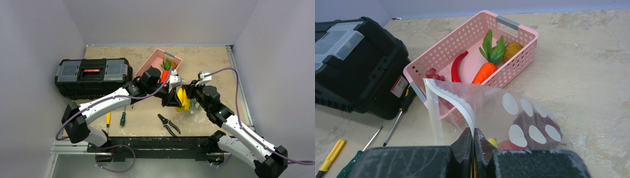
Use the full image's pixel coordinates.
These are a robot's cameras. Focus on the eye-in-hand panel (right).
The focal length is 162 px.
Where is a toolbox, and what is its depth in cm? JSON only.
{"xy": [356, 63], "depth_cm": 33.8}
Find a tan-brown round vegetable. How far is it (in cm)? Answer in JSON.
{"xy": [512, 50], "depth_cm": 40.1}
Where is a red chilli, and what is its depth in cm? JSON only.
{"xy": [457, 66], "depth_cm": 46.2}
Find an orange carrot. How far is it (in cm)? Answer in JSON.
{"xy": [483, 73], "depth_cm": 39.8}
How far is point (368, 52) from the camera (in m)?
0.36
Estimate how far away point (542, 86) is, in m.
0.38
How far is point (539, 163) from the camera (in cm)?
3.2
